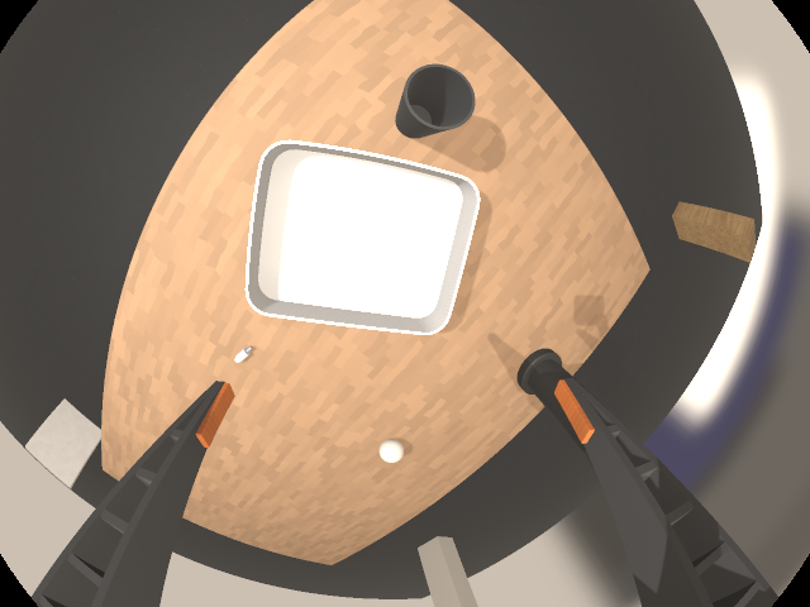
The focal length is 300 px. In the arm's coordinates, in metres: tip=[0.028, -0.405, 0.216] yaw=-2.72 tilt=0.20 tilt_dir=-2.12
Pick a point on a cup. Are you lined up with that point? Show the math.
Cup: at (434, 101)
Going straight down, the gripper lands at: (354, 241)
Offset right in the picture ≈ 0.089 m
Offset up in the picture ≈ 0.169 m
Picture right, in the arm's axes = (cos(yaw), sin(yaw)) = (cos(-2.72), sin(-2.72)) = (-0.912, -0.409)
Picture up, in the arm's axes = (-sin(yaw), cos(yaw)) = (0.409, -0.912)
Move = offset right × picture right + offset up × picture up = 0.089 × (-0.912, -0.409) + 0.169 × (0.409, -0.912) = (-0.012, -0.191) m
Target = tip + move = (0.028, -0.405) + (-0.012, -0.191) = (0.016, -0.596) m
Distance to move = √((-0.012)² + (-0.191)²) = 0.191 m
Lined up (within 0.02 m)? 0.191 ≥ 0.02, so no
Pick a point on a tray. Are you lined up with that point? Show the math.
Tray: at (357, 238)
Going straight down, the gripper lands at: (354, 241)
Offset right in the picture ≈ 0.003 m
Offset up in the picture ≈ 0.005 m
Picture right, in the arm's axes = (cos(yaw), sin(yaw)) = (cos(-2.72), sin(-2.72)) = (-0.912, -0.409)
Picture up, in the arm's axes = (-sin(yaw), cos(yaw)) = (0.409, -0.912)
Move = offset right × picture right + offset up × picture up = 0.003 × (-0.912, -0.409) + 0.005 × (0.409, -0.912) = (-0.001, -0.006) m
Target = tip + move = (0.028, -0.405) + (-0.001, -0.006) = (0.027, -0.411) m
Distance to move = √((-0.001)² + (-0.006)²) = 0.006 m
Lined up (within 0.02 m)? 0.006 < 0.02, so yes
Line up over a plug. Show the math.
Plug: at (243, 354)
Going straight down, the gripper lands at: (354, 241)
Offset right in the picture ≈ -0.166 m
Offset up in the picture ≈ -0.140 m
Picture right, in the arm's axes = (cos(yaw), sin(yaw)) = (cos(-2.72), sin(-2.72)) = (-0.912, -0.409)
Picture up, in the arm's axes = (-sin(yaw), cos(yaw)) = (0.409, -0.912)
Move = offset right × picture right + offset up × picture up = -0.166 × (-0.912, -0.409) + (-0.140) × (0.409, -0.912) = (0.094, 0.196) m
Target = tip + move = (0.028, -0.405) + (0.094, 0.196) = (0.122, -0.209) m
Distance to move = √(0.094² + 0.196²) = 0.217 m
Lined up already (within 0.02 m)? 0.217 ≥ 0.02, so no
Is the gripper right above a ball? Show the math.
Ball: at (391, 450)
Going straight down, the gripper lands at: (354, 241)
Offset right in the picture ≈ 0.035 m
Offset up in the picture ≈ -0.332 m
Picture right, in the arm's axes = (cos(yaw), sin(yaw)) = (cos(-2.72), sin(-2.72)) = (-0.912, -0.409)
Picture up, in the arm's axes = (-sin(yaw), cos(yaw)) = (0.409, -0.912)
Move = offset right × picture right + offset up × picture up = 0.035 × (-0.912, -0.409) + (-0.332) × (0.409, -0.912) = (-0.168, 0.288) m
Target = tip + move = (0.028, -0.405) + (-0.168, 0.288) = (-0.140, -0.117) m
Distance to move = √((-0.168)² + 0.288²) = 0.333 m
Lined up (within 0.02 m)? 0.333 ≥ 0.02, so no
